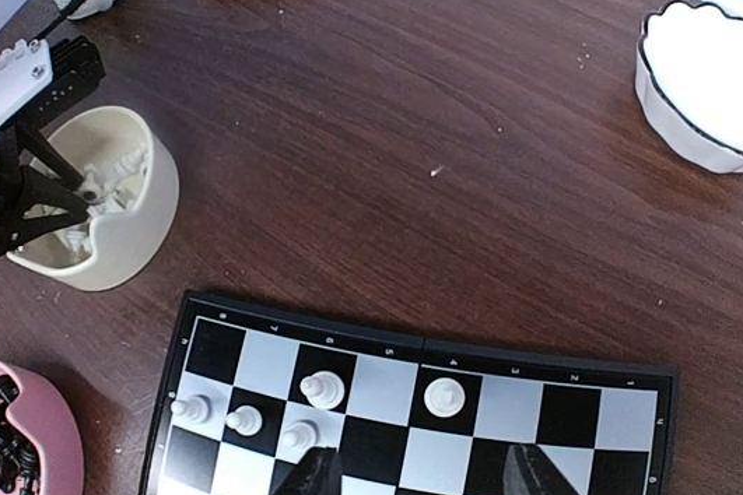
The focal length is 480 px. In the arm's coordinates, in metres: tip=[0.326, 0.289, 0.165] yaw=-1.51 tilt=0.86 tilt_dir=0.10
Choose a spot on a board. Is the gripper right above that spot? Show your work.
Board: pixel (423, 474)
Spot straight below the gripper: (436, 445)
Offset right in the picture ≈ -0.007 m
Offset up in the picture ≈ -0.015 m
Picture right, in the arm's axes = (cos(yaw), sin(yaw)) = (cos(-1.51), sin(-1.51)) = (0.061, -0.998)
Picture up, in the arm's axes = (-sin(yaw), cos(yaw)) = (0.998, 0.061)
Move = offset right * picture right + offset up * picture up = -0.007 * (0.061, -0.998) + (-0.015) * (0.998, 0.061) = (-0.015, 0.006) m
New position = tip + move = (0.326, 0.289) + (-0.015, 0.006) = (0.311, 0.295) m
Distance to move = sqrt((-0.015)^2 + 0.006^2) = 0.016 m
Lined up (within 0.02 m)? 0.016 < 0.02, so yes
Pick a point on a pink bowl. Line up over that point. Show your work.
Pink bowl: pixel (39, 414)
Spot straight below the gripper: (436, 445)
Offset right in the picture ≈ -0.232 m
Offset up in the picture ≈ -0.007 m (measured parallel to the ground, though from here the point appears above the landing spot)
Picture right, in the arm's axes = (cos(yaw), sin(yaw)) = (cos(-1.51), sin(-1.51)) = (0.061, -0.998)
Picture up, in the arm's axes = (-sin(yaw), cos(yaw)) = (0.998, 0.061)
Move = offset right * picture right + offset up * picture up = -0.232 * (0.061, -0.998) + (-0.007) * (0.998, 0.061) = (-0.021, 0.231) m
New position = tip + move = (0.326, 0.289) + (-0.021, 0.231) = (0.305, 0.520) m
Distance to move = sqrt((-0.021)^2 + 0.231^2) = 0.232 m
Lined up before the move (within 0.02 m)? 0.232 >= 0.02, so no
